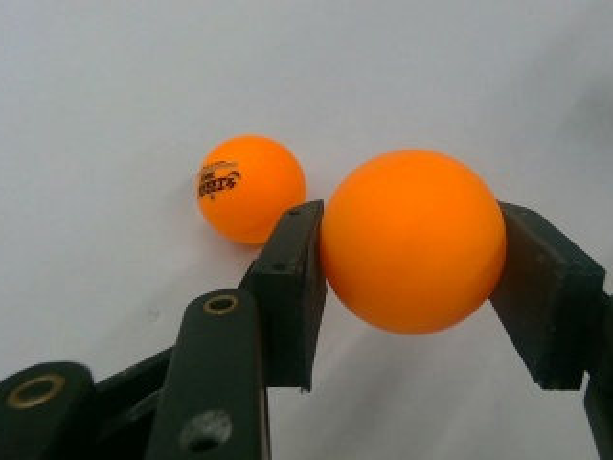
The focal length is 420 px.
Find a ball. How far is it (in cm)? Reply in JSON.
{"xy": [412, 225], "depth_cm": 7.3}
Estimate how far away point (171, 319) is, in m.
0.15
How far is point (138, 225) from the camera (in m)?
0.17
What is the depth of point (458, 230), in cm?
7.3
